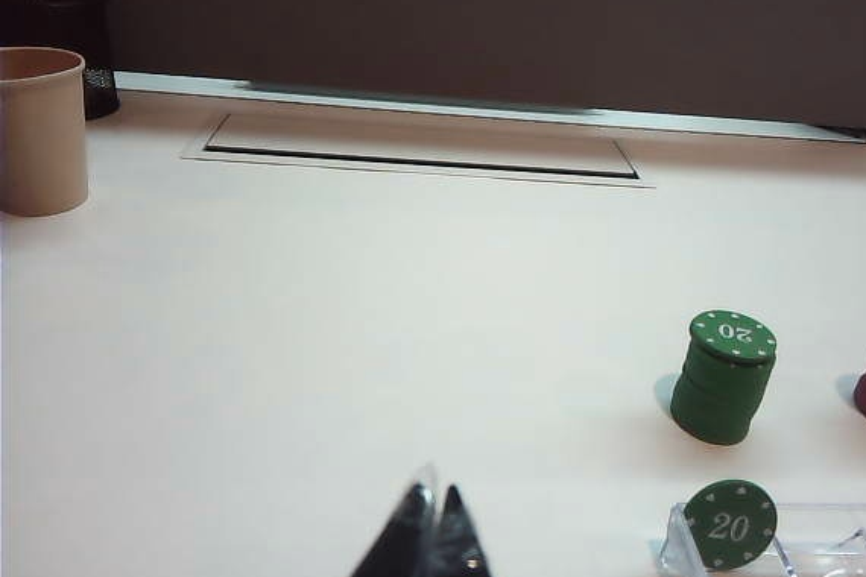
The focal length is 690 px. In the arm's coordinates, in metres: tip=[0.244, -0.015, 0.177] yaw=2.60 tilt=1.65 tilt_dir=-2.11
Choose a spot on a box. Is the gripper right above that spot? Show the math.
Box: at (850, 562)
Going straight down, the gripper lands: below the image
Gap right in the image ≈ 0.161 m
Gap up in the image ≈ 0.134 m
Image right, in the arm's axes = (cos(yaw), sin(yaw)) = (cos(2.60), sin(2.60)) = (-0.857, 0.516)
Image up, in the arm's axes = (-sin(yaw), cos(yaw)) = (-0.516, -0.857)
Move = gap right × image right + gap up × image up = 0.161 × (-0.857, 0.516) + 0.134 × (-0.516, -0.857) = (-0.207, -0.032) m
Target = tip + move = (0.244, -0.015) + (-0.207, -0.032) = (0.037, -0.047) m
Length of the move = √((-0.207)² + (-0.032)²) = 0.209 m
Lined up (within 0.02 m)? 0.209 ≥ 0.02, so no
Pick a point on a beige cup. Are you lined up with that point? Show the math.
Beige cup: at (41, 129)
Going straight down, the gripper lands: below the image
Gap right in the image ≈ -0.269 m
Gap up in the image ≈ 0.337 m
Image right, in the arm's axes = (cos(yaw), sin(yaw)) = (cos(2.60), sin(2.60)) = (-0.857, 0.516)
Image up, in the arm's axes = (-sin(yaw), cos(yaw)) = (-0.516, -0.857)
Move = gap right × image right + gap up × image up = -0.269 × (-0.857, 0.516) + 0.337 × (-0.516, -0.857) = (0.057, -0.428) m
Target = tip + move = (0.244, -0.015) + (0.057, -0.428) = (0.301, -0.443) m
Length of the move = √(0.057² + (-0.428)²) = 0.432 m
Lined up (within 0.02 m)? 0.432 ≥ 0.02, so no
